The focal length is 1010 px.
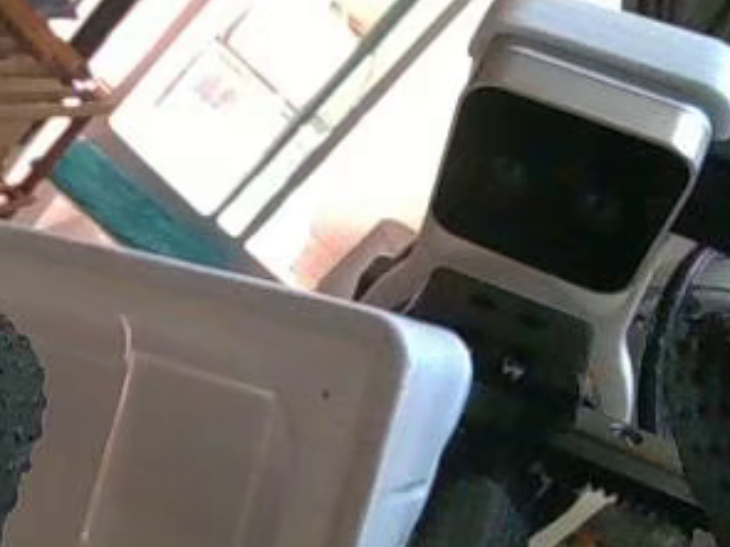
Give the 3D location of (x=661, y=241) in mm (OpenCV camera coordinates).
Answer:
(52, -6, 186)

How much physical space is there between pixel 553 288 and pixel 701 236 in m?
0.03

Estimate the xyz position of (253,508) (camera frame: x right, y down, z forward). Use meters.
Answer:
(-0.014, 0.029, 0.123)

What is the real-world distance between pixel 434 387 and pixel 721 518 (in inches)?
1.73

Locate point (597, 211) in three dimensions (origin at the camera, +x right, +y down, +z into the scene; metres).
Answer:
(0.041, -0.011, 0.186)

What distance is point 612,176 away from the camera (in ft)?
0.59

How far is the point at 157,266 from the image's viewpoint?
13.3 centimetres

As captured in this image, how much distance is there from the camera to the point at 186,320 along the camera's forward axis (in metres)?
0.13

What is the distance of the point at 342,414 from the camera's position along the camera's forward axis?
0.12 metres

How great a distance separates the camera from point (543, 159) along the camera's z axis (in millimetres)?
184

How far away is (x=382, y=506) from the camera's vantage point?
0.398 ft

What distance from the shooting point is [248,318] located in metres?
0.13

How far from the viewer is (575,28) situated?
182 millimetres

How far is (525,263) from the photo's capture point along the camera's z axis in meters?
0.20

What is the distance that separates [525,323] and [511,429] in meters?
0.02

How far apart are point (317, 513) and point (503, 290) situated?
0.321 ft
